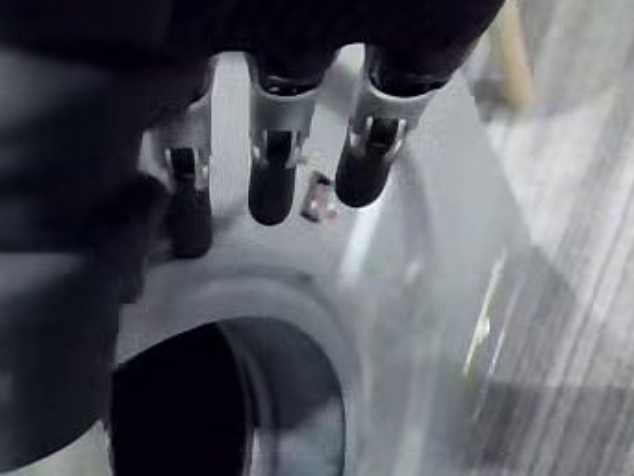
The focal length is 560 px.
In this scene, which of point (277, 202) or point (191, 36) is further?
point (277, 202)

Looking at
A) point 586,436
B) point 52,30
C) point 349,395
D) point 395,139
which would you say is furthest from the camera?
point 586,436

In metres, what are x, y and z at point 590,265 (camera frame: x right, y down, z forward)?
(0.239, 0.030, 0.573)

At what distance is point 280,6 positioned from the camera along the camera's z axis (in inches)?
3.16

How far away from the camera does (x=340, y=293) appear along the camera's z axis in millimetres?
263

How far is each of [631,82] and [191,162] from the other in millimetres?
561

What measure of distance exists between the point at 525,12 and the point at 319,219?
0.50m

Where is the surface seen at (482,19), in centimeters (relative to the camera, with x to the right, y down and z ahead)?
(2.4, -3.3, 10.0)

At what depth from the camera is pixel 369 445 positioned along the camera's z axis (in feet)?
1.11

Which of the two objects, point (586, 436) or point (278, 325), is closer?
point (278, 325)

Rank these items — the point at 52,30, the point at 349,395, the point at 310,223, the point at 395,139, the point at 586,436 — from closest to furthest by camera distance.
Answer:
the point at 52,30, the point at 395,139, the point at 310,223, the point at 349,395, the point at 586,436

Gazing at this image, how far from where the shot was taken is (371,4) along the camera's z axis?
3.34 inches

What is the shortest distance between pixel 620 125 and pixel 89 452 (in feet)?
2.04

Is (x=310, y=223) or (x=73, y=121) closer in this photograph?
(x=73, y=121)

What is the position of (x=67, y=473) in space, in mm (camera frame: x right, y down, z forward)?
(-26, 25, 53)

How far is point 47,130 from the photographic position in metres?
0.04

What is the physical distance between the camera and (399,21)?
3.59 inches

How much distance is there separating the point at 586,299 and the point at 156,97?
57.5cm

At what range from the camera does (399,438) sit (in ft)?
1.19

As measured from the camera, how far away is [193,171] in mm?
144

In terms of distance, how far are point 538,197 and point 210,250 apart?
0.48m

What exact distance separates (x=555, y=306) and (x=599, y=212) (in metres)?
0.09

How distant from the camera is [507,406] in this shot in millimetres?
567
